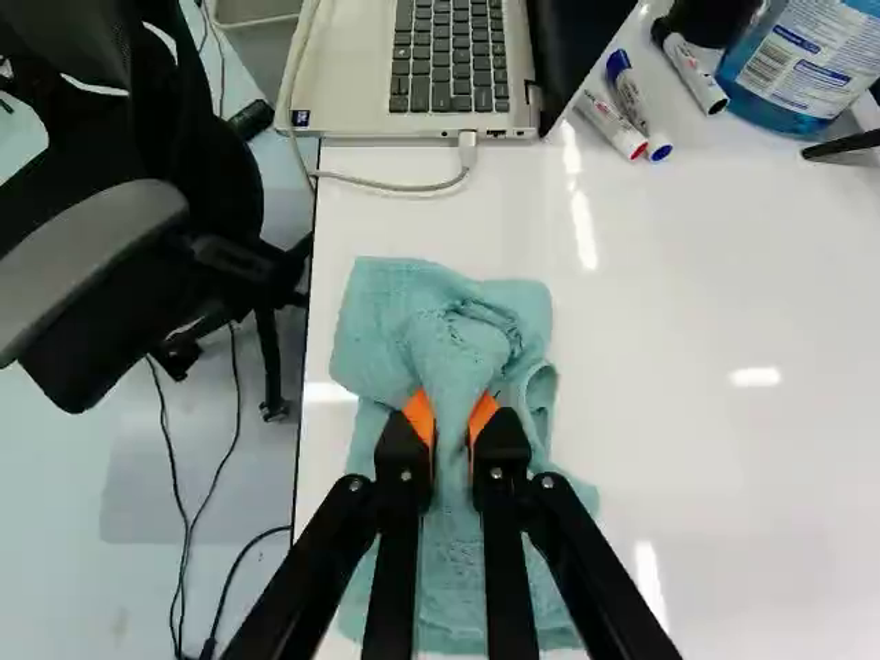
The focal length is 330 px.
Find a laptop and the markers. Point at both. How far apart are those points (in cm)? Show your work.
Laptop: at (358, 69), depth ≈ 28.7 cm
Markers: at (696, 76), depth ≈ 29.0 cm
Gap in the image plane ≈ 30.5 cm
Depth gap = 29.0 − 28.7 = 0.3 cm
Total distance = √(gap in the image plane² + depth gap²) = √(30.5² + 0.3²) = 30.5 cm
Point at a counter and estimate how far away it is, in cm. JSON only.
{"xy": [744, 509], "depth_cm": 19.7}
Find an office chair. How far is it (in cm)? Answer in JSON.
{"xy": [84, 270], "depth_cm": 29.3}
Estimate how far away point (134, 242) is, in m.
0.312
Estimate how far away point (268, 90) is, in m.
1.142
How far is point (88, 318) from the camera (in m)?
0.466
